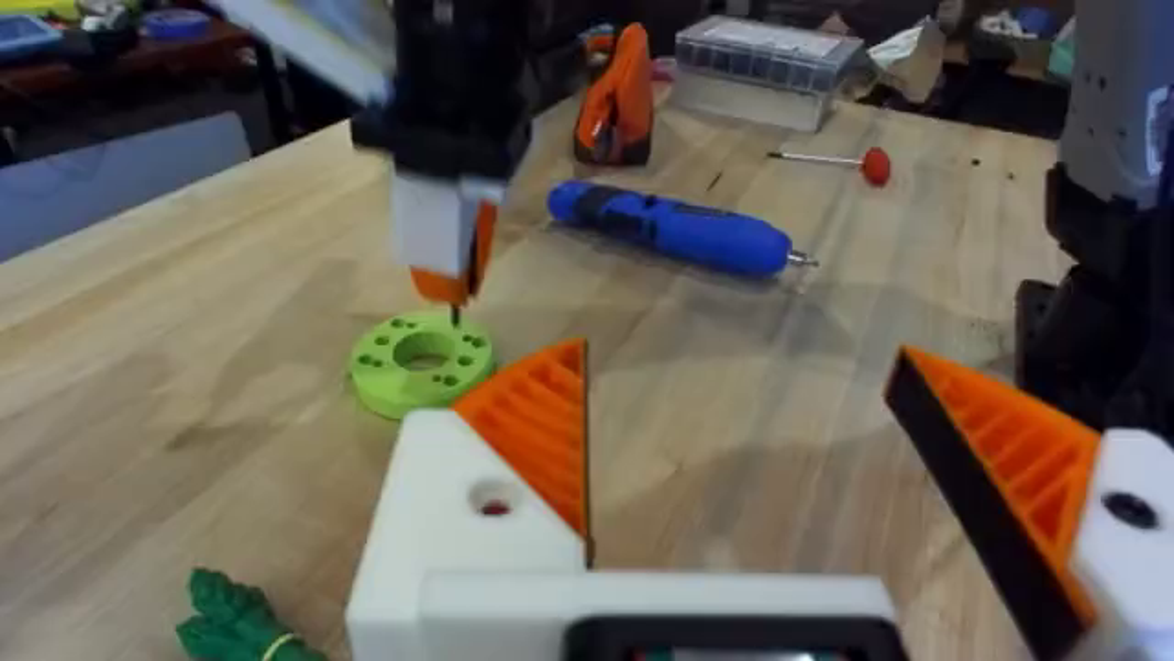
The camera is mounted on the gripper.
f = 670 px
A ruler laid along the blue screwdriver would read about 23.0 cm.
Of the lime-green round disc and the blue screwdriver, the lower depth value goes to the lime-green round disc.
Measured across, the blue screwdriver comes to 4.3 cm.
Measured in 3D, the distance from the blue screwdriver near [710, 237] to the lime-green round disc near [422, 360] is 23.8 cm.
